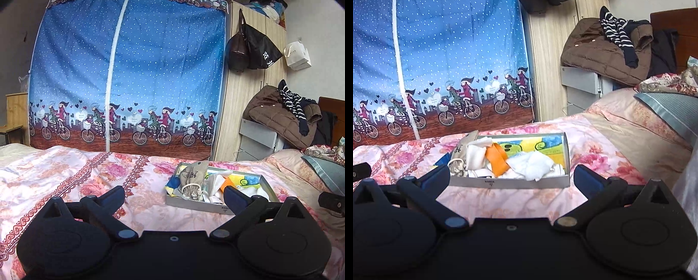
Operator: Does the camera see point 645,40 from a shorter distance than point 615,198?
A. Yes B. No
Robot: B
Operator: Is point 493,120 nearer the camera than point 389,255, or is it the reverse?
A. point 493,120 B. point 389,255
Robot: B
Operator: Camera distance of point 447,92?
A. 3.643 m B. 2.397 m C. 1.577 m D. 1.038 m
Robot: D
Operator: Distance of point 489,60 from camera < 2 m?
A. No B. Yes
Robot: B
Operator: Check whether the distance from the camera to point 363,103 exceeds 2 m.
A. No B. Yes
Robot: A
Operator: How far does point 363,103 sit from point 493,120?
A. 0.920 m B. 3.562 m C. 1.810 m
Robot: A
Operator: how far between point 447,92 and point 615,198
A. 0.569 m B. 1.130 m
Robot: B
